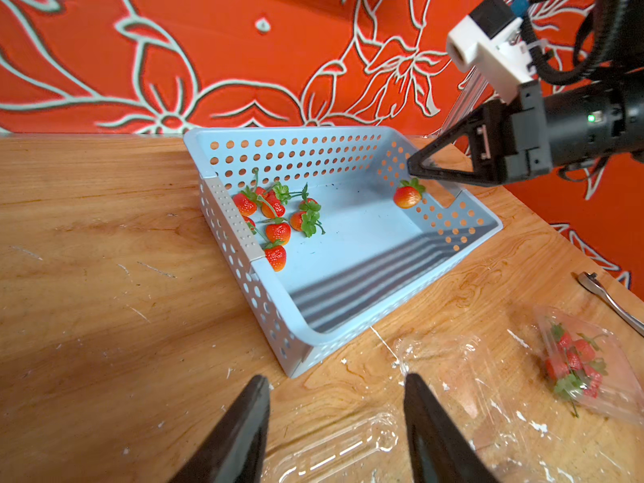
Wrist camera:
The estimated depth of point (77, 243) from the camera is 23.5 centimetres.
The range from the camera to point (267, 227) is 29.5 centimetres.
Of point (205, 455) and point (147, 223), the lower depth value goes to point (205, 455).
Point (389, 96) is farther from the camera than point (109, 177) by 26.0 centimetres.
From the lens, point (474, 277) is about 36.2 centimetres away.
